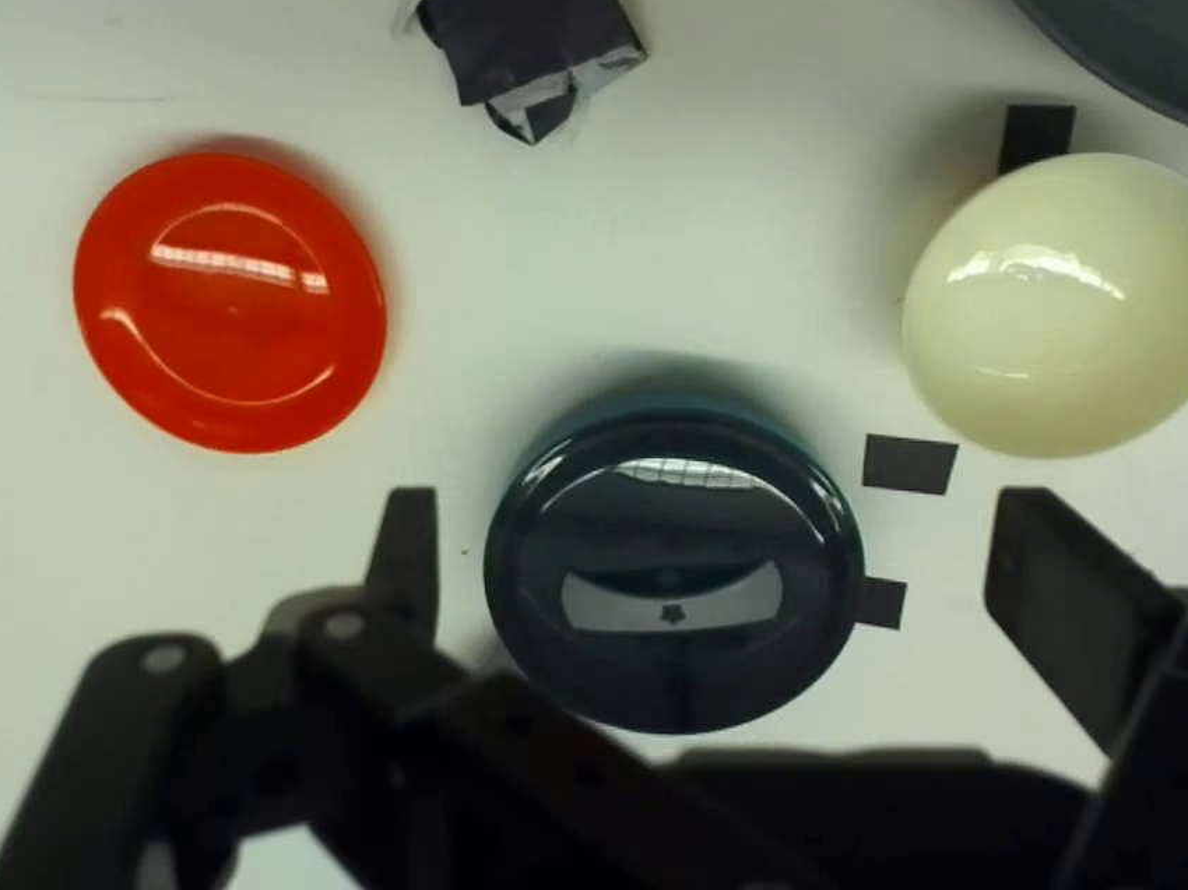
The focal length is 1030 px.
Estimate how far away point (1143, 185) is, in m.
0.277
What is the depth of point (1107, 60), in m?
0.246
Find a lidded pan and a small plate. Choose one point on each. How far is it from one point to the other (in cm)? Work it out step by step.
Lidded pan: pixel (674, 541), depth ≈ 30.6 cm
Small plate: pixel (1072, 305), depth ≈ 29.8 cm
Gap in the image plane ≈ 13.4 cm
Depth gap = 30.6 − 29.8 = 0.8 cm
Straight-line distance = √(gap in the image plane² + depth gap²) = √(13.4² + 0.8²) = 13.4 cm
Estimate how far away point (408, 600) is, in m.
0.126
